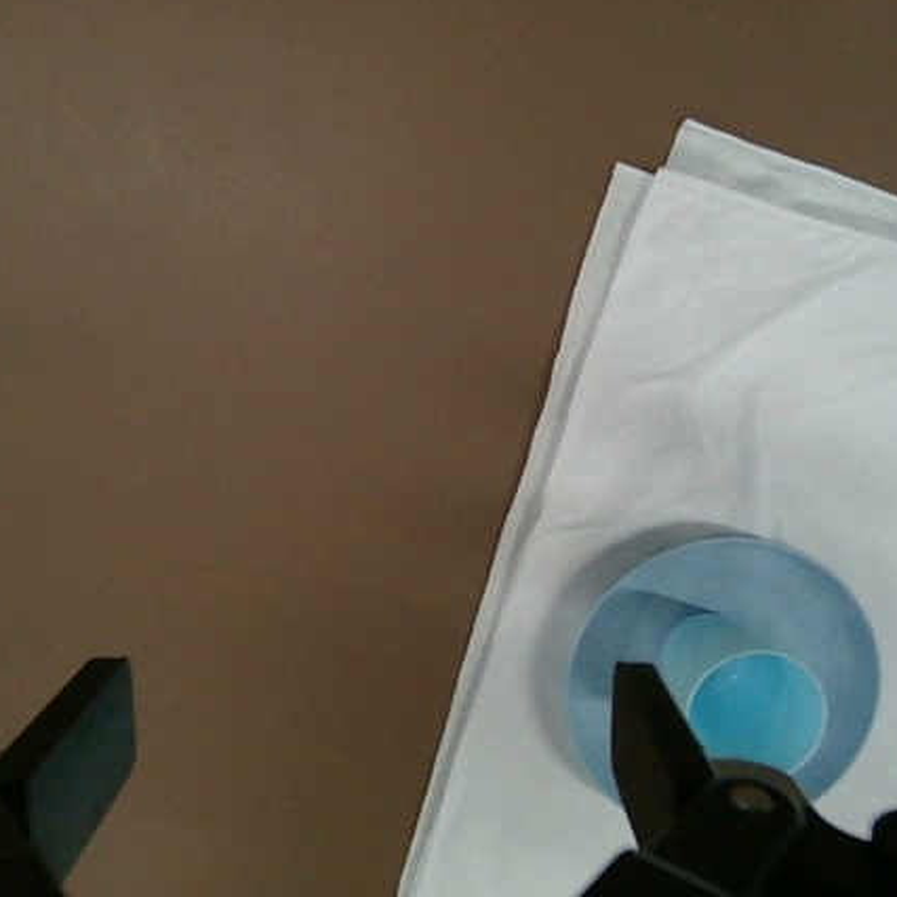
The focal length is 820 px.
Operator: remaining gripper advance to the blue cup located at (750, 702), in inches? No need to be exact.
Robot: 12 inches.
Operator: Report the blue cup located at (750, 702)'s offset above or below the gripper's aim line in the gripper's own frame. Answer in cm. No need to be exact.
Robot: 15 centimetres down.
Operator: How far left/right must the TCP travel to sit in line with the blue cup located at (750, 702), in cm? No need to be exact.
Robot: 21 centimetres to the right.
